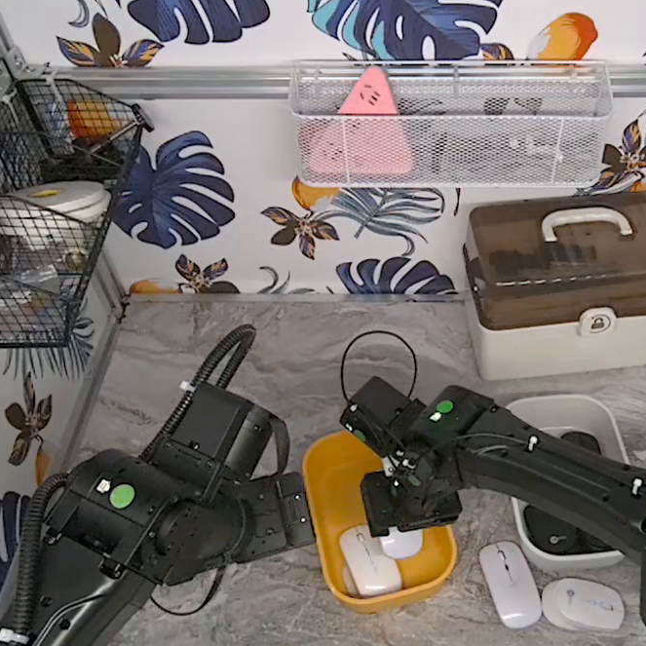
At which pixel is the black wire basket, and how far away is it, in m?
(5, 230), 0.821 m
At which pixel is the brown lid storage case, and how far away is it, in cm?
(613, 278), 96.8 cm
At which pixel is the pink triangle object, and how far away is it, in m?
(367, 140), 0.887 m
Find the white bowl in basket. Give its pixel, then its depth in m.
(87, 202), 0.837 m
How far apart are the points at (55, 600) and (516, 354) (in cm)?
74.7
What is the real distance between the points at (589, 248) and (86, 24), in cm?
70.4
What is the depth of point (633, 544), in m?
0.542
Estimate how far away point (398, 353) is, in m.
1.169
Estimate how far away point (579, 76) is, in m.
0.931
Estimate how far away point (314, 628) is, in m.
0.886
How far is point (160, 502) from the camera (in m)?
0.453
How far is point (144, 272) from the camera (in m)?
1.234
